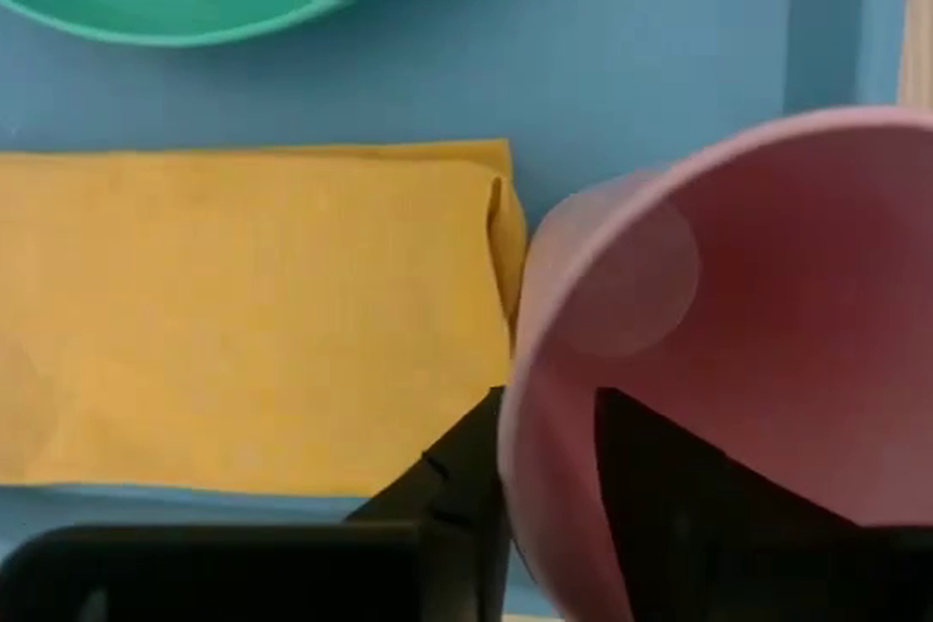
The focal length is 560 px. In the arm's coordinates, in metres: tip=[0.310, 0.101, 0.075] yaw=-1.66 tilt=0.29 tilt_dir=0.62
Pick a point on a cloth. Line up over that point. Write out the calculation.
Cloth: pixel (228, 311)
Going straight down, the gripper lands at: (572, 345)
Error right in the image ≈ -0.113 m
Error up in the image ≈ 0.007 m
Image right, in the arm's axes = (cos(yaw), sin(yaw)) = (cos(-1.66), sin(-1.66)) = (-0.089, -0.996)
Image up, in the arm's axes = (-sin(yaw), cos(yaw)) = (0.996, -0.089)
Move = error right × image right + error up × image up = -0.113 × (-0.089, -0.996) + 0.007 × (0.996, -0.089) = (0.017, 0.112) m
Target = tip + move = (0.310, 0.101) + (0.017, 0.112) = (0.327, 0.213) m
Length of the move = √(0.017² + 0.112²) = 0.113 m
Already lined up (within 0.02 m)? 0.113 ≥ 0.02, so no
